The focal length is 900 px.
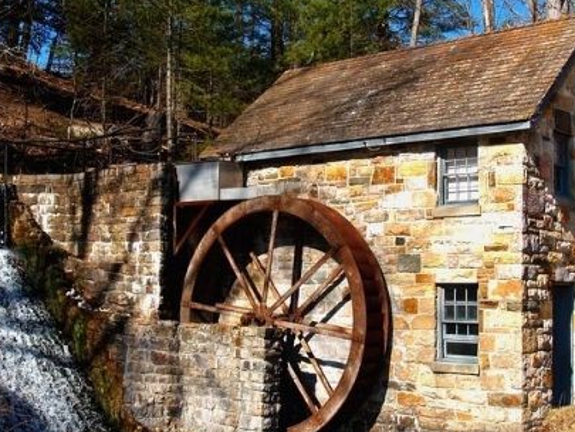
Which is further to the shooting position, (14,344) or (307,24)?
(307,24)

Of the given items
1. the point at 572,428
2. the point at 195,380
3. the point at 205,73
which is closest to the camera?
the point at 572,428

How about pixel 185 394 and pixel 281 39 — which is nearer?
pixel 185 394

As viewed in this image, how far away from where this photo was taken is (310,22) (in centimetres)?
1953

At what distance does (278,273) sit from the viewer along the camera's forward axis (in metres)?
13.7

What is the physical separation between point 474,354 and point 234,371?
316cm

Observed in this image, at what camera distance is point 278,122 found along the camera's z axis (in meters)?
14.4

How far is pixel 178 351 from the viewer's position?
41.6 ft

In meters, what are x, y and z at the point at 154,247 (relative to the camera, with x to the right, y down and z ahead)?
(-2.07, 0.49, 13.81)

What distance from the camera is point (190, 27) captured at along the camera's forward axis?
18581 millimetres

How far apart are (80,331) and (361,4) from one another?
33.3ft

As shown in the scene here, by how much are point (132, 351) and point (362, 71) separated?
19.3ft

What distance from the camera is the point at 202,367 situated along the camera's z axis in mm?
12470

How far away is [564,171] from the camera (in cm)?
1252

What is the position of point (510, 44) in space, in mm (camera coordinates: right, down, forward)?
(3209, -2473, 13158)

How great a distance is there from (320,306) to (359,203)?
1.64 m

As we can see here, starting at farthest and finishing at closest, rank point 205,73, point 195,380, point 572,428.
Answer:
1. point 205,73
2. point 195,380
3. point 572,428

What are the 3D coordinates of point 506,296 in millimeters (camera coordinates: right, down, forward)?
(2665, 979, 11179)

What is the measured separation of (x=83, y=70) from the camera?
2098 cm

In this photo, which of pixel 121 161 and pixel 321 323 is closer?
pixel 321 323

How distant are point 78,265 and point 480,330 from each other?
21.9ft

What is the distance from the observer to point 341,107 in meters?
13.7

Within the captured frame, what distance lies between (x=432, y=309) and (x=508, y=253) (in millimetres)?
1268
